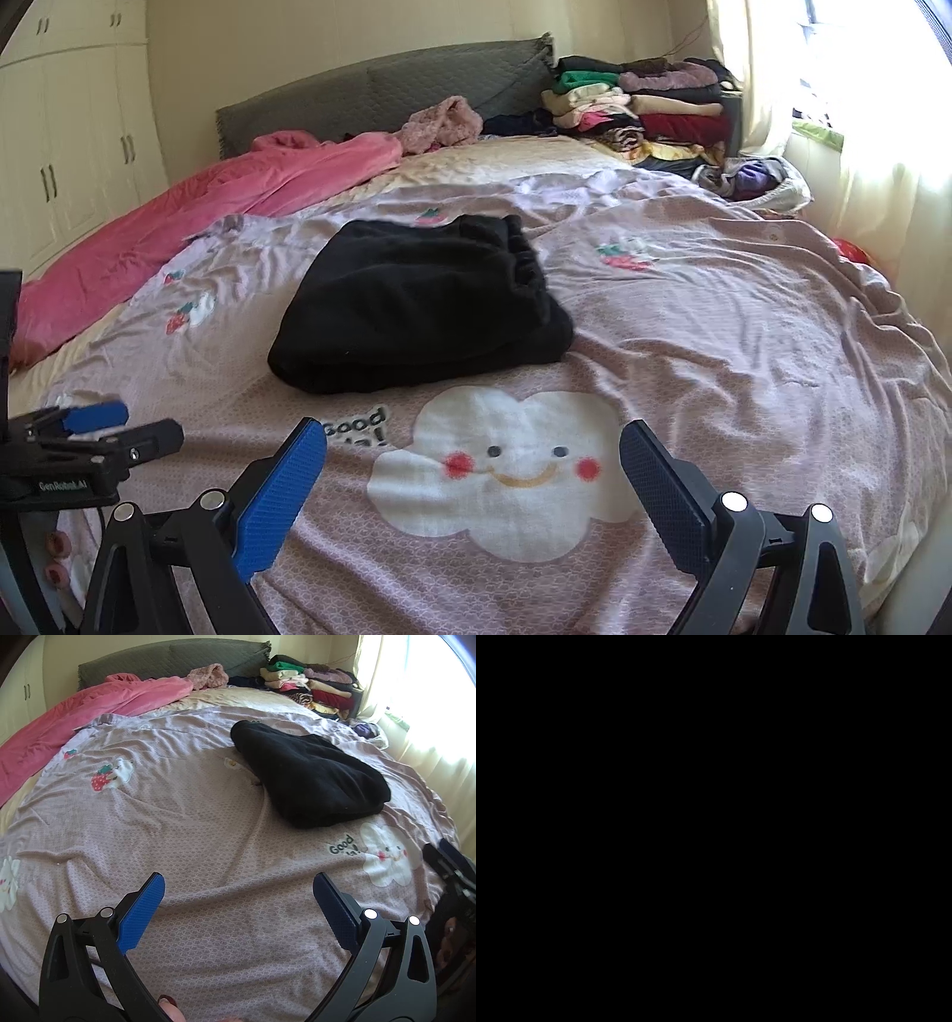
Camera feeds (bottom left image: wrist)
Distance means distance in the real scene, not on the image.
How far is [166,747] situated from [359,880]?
377 millimetres

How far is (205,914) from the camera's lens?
0.133 metres

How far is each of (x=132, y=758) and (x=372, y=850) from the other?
410 mm

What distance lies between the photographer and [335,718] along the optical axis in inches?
54.43

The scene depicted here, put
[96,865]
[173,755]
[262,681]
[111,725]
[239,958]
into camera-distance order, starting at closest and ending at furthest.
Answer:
[239,958], [96,865], [173,755], [111,725], [262,681]

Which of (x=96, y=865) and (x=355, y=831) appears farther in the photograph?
(x=355, y=831)

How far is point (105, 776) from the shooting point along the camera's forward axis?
0.811 ft

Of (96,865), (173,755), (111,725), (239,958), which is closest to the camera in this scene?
(239,958)

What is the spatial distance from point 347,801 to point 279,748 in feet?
0.359

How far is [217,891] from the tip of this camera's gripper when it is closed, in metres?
0.027

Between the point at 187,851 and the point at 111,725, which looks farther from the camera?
the point at 111,725

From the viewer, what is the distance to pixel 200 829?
19.3cm

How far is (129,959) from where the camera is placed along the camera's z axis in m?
0.096

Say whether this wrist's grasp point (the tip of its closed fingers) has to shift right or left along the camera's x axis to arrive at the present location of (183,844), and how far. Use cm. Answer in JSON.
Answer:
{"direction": "left", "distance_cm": 5.5}

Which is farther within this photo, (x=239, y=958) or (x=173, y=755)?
(x=173, y=755)

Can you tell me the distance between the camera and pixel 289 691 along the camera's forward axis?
4.206 feet

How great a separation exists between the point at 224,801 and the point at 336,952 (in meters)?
0.207

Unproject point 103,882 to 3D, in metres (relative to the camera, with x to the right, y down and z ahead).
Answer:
(-0.127, 0.055, 0.133)

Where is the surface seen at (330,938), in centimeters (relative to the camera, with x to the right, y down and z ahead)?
(8.1, 9.8, 12.2)

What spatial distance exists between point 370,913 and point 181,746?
367 mm

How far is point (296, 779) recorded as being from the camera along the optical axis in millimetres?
185

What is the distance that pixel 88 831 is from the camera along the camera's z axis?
0.169m

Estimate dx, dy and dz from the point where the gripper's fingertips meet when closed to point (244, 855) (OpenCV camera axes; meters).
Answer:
(0.007, -0.006, 0.042)

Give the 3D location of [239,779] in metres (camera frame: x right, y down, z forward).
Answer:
(0.002, -0.067, 0.264)

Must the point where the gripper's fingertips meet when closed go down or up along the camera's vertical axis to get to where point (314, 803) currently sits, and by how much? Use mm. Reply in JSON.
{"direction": "up", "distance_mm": 56}

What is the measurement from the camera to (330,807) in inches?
6.71

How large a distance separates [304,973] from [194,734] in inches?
17.34
